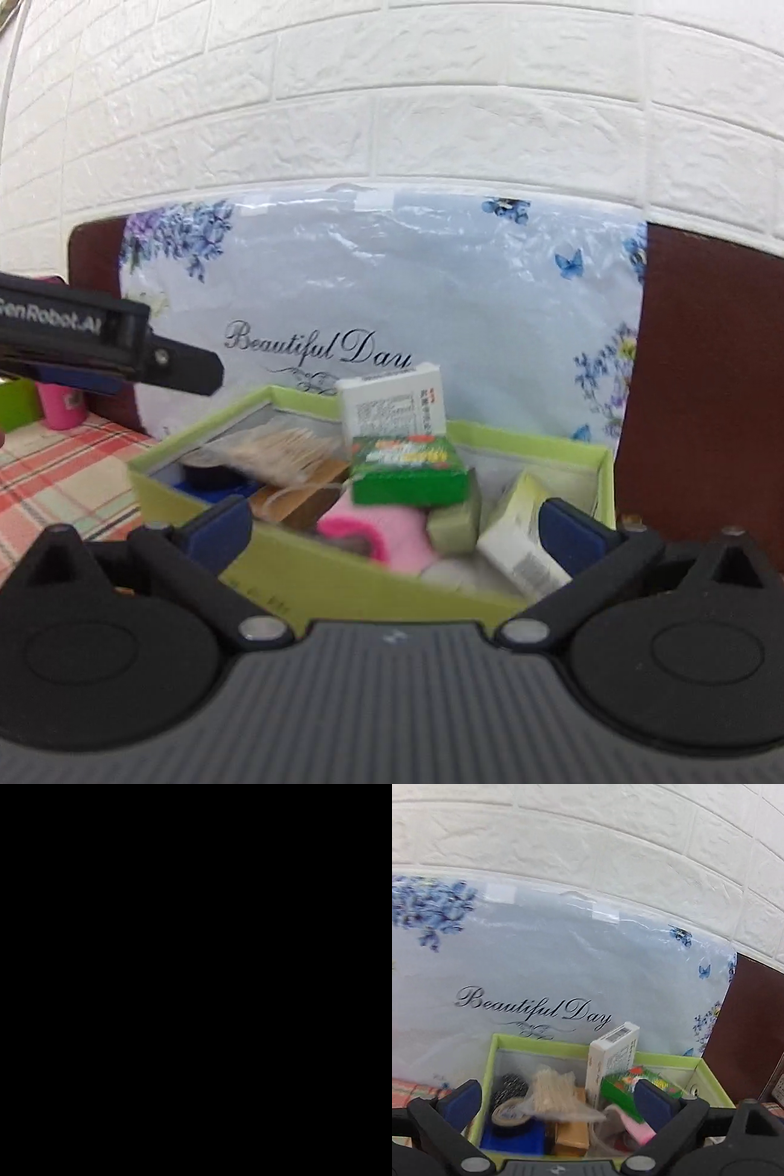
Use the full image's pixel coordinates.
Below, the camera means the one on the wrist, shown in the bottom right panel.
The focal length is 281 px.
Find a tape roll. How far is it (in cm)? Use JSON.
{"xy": [508, 1112], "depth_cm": 23.1}
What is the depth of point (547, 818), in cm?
24.0
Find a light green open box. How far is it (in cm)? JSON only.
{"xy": [538, 1042], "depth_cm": 32.1}
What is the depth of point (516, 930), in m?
0.27
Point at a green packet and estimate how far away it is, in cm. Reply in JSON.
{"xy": [621, 1087], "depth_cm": 26.1}
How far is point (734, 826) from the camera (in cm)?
24.3
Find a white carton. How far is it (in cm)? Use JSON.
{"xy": [614, 1057], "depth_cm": 28.0}
